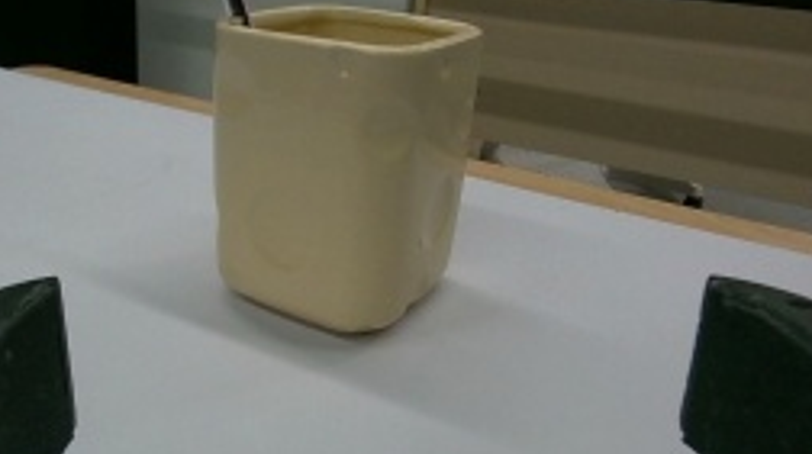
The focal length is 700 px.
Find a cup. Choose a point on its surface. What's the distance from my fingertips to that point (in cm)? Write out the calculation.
Where the fingertips would meet: at (373, 304), depth ~ 11.2 cm
Cup: at (346, 165), depth ~ 23.0 cm
Forward = object depth - fingertip depth = 23.0 - 11.2 = 11.8 cm
Right of the fingertips ~ 0.1 cm
Down from the fingertips ~ -3.9 cm
Total distance = sqrt(forward**2 + right**2 + down**2) = sqrt(11.8**2 + 0.1**2 + (-3.9)**2) = 12.4 cm
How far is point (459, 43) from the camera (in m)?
0.238
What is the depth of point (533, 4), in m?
1.355
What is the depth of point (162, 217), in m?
0.360
